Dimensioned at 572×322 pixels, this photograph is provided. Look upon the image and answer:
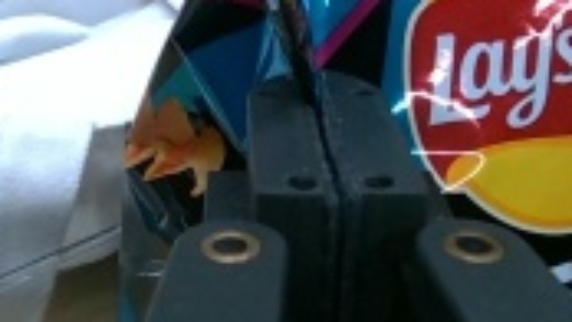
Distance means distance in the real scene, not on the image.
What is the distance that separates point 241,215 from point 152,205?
57 millimetres

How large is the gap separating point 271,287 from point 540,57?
0.305ft

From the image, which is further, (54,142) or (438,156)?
(54,142)

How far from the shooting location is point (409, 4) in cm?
12.4

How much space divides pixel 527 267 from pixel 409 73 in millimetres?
62

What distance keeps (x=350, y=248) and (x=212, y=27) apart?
0.211ft

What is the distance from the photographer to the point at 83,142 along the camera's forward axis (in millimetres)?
186

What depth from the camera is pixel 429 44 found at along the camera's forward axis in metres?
0.128

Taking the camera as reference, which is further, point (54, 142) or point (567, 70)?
point (54, 142)

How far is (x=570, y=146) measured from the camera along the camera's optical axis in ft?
0.494

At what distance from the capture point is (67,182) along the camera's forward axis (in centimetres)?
18.0

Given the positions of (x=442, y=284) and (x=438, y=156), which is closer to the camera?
(x=442, y=284)

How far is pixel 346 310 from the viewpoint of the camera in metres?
0.087

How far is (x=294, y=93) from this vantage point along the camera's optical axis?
0.371 feet

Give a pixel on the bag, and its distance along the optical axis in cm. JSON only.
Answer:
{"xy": [557, 44], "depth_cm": 14.0}

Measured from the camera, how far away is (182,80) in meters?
0.139

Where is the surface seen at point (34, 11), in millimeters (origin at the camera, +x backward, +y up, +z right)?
(-354, 77, -130)

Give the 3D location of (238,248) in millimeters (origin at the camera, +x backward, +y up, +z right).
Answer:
(-74, -9, -5)
